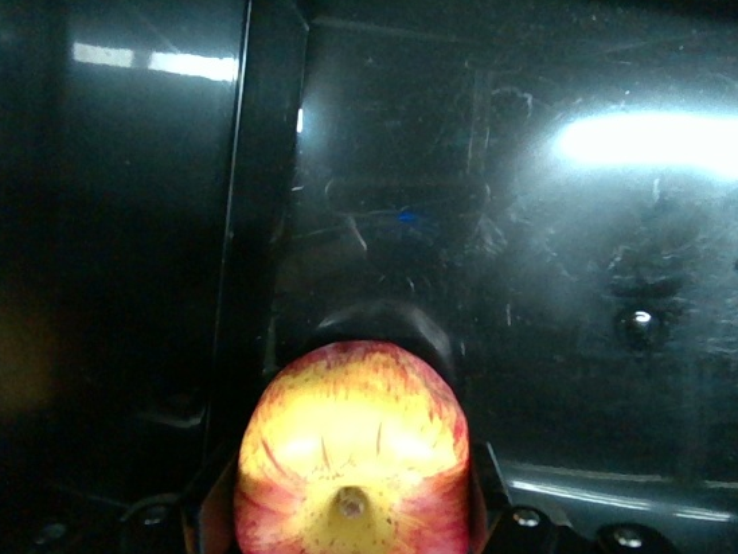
Prompt: Distance between the inner wall at x=256, y=187 and pixel x=335, y=413 please
Reply in plain English.
Response: Around 3.4 inches, point to point.

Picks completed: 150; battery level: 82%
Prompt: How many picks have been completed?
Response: A total of 150 picks have been completed.

Prompt: Tell me which of pixel x=600, y=65 and pixel x=387, y=467 sits nearer to the lens. Reply in plain English.
Response: Pixel x=387, y=467, by the look of it.

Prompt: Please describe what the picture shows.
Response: The picture shows a red and yellow apple held between the jaws of a gripper, against a dark, glossy surface with bright light reflections.

Prompt: I need to know which of the apple at x=352, y=478 and the inner wall at x=256, y=187 is farther from the camera. Reply in plain English.
Response: The inner wall is the farther one.

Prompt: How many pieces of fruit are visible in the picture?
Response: One

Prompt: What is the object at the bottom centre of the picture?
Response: A red and yellow apple

